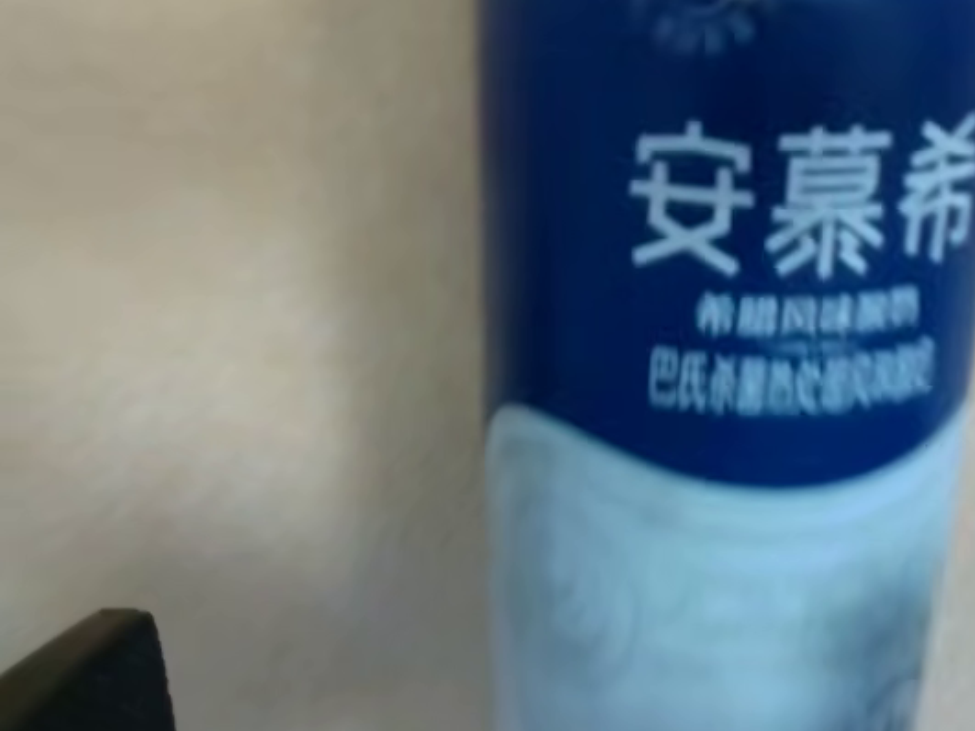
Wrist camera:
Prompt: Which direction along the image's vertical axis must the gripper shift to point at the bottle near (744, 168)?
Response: up

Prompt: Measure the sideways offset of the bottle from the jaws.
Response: 0.7 cm right

